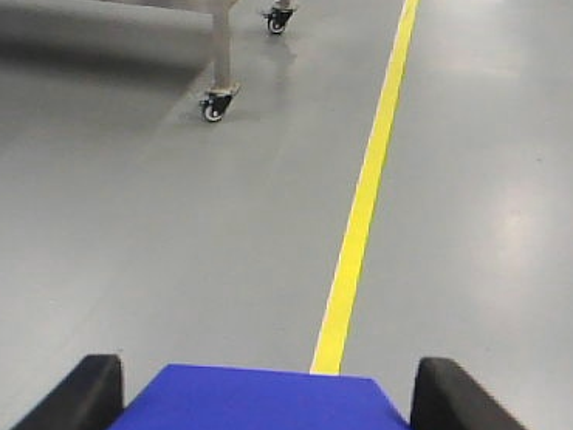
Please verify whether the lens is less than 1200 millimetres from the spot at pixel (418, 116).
no
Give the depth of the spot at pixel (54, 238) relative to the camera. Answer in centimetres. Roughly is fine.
Somewhere near 181 centimetres.
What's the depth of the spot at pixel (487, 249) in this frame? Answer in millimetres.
Depth: 1821 millimetres.
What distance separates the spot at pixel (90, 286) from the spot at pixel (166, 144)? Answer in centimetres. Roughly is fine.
They're about 63 centimetres apart.
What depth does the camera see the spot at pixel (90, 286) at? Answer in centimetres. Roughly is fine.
The spot at pixel (90, 286) sits about 168 centimetres away.
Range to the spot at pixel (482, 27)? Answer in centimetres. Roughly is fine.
It's about 295 centimetres away.
